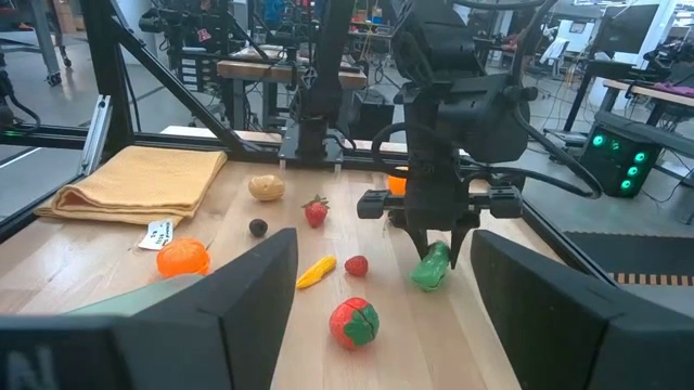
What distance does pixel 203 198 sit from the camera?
21.26 inches

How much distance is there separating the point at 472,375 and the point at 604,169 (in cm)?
351.5

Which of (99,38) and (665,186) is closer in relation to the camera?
(99,38)

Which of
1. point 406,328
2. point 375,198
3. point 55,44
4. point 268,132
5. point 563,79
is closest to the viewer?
point 406,328

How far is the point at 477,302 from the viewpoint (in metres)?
0.396

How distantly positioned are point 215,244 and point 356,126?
2122 millimetres

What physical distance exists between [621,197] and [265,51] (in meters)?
3.120

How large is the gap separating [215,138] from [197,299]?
2.283 feet

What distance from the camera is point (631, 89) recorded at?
325.1cm

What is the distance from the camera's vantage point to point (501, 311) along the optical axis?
87 millimetres

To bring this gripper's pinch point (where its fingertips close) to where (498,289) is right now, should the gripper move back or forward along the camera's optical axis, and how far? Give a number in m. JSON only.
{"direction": "back", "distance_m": 0.022}

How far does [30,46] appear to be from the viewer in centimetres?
377.7

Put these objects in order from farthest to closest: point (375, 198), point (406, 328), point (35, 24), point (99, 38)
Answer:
point (35, 24) > point (99, 38) > point (375, 198) > point (406, 328)

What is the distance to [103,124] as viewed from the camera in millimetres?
601

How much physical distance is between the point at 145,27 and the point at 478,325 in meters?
1.794

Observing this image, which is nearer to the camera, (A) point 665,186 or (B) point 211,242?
(B) point 211,242

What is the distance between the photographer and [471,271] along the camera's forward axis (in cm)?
44.6

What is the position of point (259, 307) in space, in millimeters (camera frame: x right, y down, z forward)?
(-19, 25, 75)

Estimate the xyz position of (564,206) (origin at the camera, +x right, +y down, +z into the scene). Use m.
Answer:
(1.689, 0.114, 2.679)

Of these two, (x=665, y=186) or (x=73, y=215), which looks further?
(x=665, y=186)

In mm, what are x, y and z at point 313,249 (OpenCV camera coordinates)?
(-41, 75, 455)

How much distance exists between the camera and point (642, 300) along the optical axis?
0.064 m

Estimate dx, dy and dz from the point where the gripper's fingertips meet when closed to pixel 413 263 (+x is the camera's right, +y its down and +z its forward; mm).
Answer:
(77, 74, 341)

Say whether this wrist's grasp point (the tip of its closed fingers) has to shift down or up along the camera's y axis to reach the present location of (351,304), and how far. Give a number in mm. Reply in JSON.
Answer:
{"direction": "down", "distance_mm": 85}

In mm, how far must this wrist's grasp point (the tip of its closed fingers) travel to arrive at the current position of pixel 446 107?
260

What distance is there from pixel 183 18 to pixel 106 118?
1.454 metres

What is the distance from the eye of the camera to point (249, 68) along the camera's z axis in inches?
68.49
